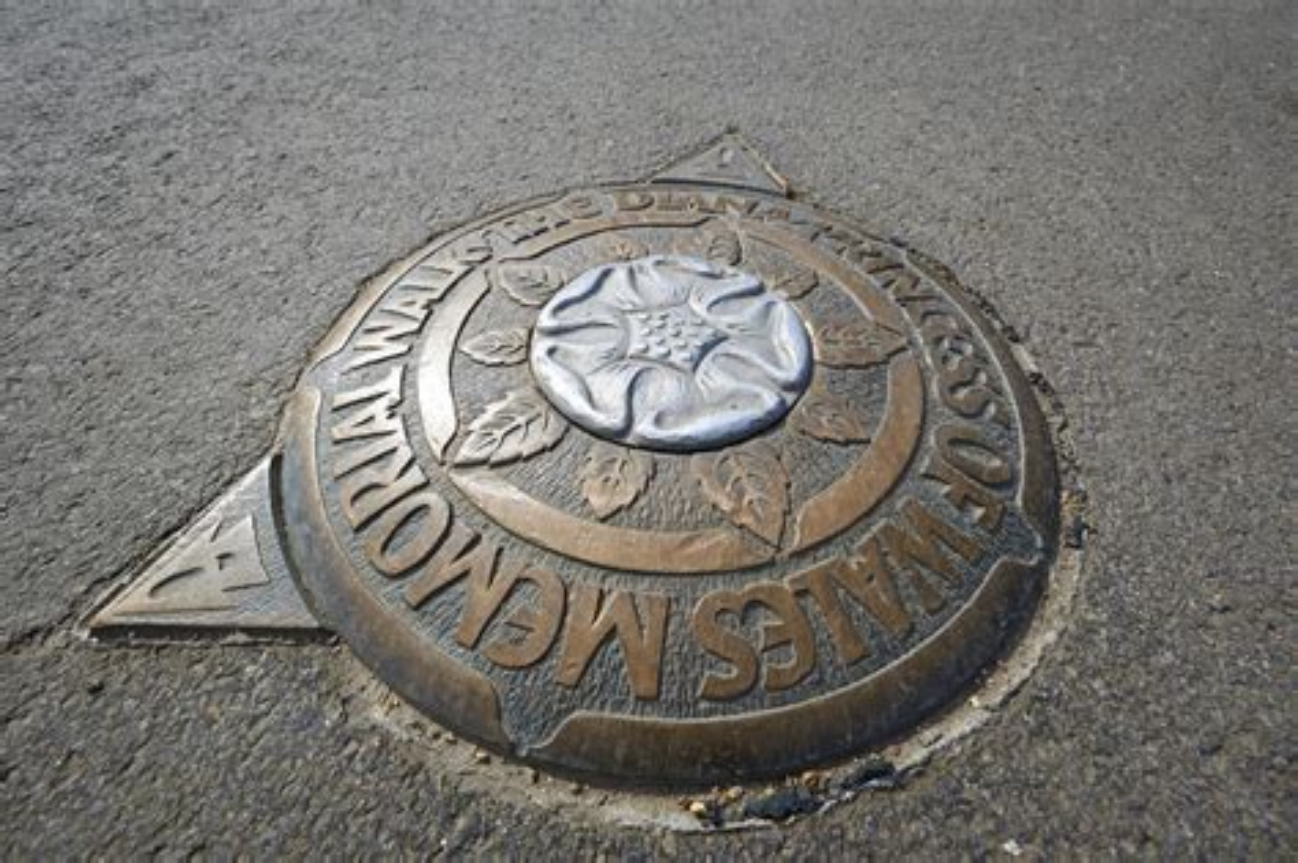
Would you say the outer ring of plaque is wider than 100 centimetres? Yes or no? No.
What is the true length of the silver-toned rose center, not its size in pixels? Give it in centimeters. Roughly is fine. Answer in a sentence. I make the silver-toned rose center about 21 centimetres.
Of the metal leaf relief at (510, 431) and the outer ring of plaque, which one is farther from the camera? Tell me briefly. The metal leaf relief, by depth.
distance camera the silver-toned rose center
Give it in centimeters. Roughly is fine. Answer in a sentence. It's about 77 centimetres away.
how far the outer ring of plaque at (666, 738) from the metal leaf relief at (510, 431)
Give it in centimeters. Roughly is fine. Tell me briefly. Roughly 25 centimetres in a straight line.
